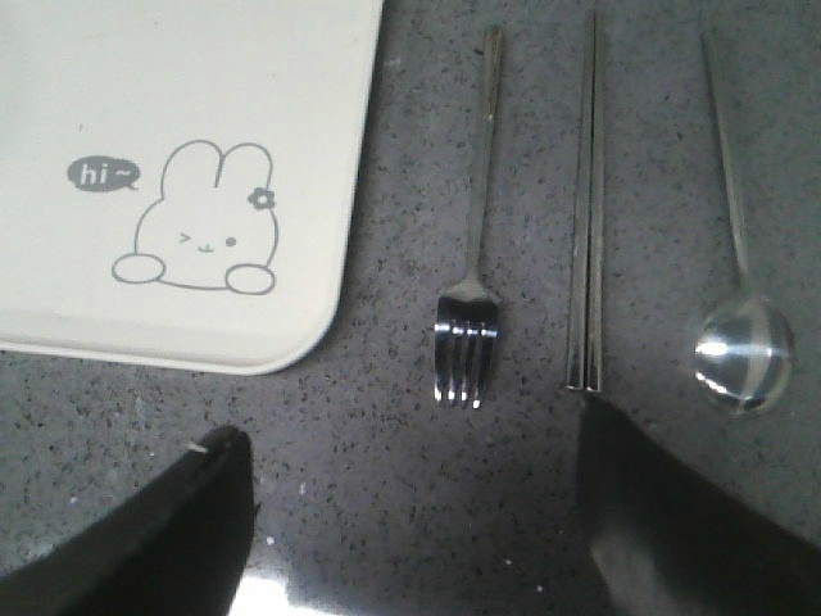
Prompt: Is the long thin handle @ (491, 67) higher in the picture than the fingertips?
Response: yes

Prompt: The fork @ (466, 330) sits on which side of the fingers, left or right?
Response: right

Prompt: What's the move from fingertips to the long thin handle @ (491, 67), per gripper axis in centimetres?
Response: right by 3.5 / up by 6.6 / forward by 21.8

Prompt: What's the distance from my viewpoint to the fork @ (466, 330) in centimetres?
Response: 25.0

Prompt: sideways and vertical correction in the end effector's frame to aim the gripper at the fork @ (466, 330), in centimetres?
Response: right by 2.0 / down by 3.1

